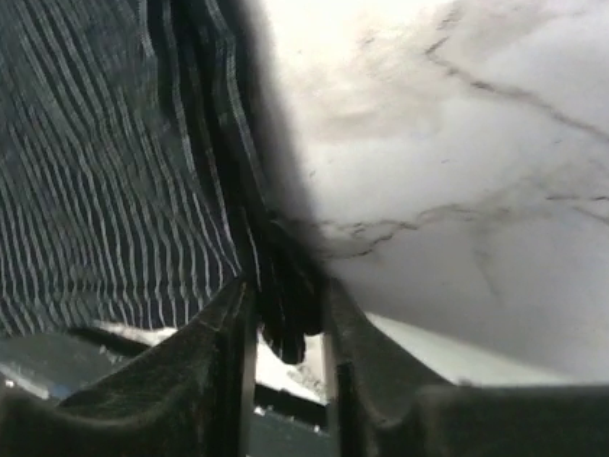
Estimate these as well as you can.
Query: What's the depth to the spot at pixel column 250, row 47? I need it in inches. Leave out the unit.
Result: 4.6
Query: Depth check: which is nearer the camera, the spot at pixel column 463, row 250 or the spot at pixel column 2, row 103?
Result: spot at pixel column 463, row 250
Query: Distance of the spot at pixel column 22, row 321 from camera < 4 inches? Yes or no?
Result: no
Query: Of the two, the spot at pixel column 346, row 300 and the spot at pixel column 214, row 229, which is closest to the camera?
Result: spot at pixel column 346, row 300
Query: What's the camera depth reading for the spot at pixel column 599, row 302? I need it in inches. Leave out the unit.
Result: 4.4
Query: What distance is there between the spot at pixel column 22, row 321 and the spot at pixel column 214, row 229? I need it in inches. Leave out the unit.
Result: 4.8
Query: I need the actual distance from the spot at pixel column 463, row 250 to the spot at pixel column 599, row 302, not the on-screen one. I need it in inches. Leave out the unit.
Result: 1.1
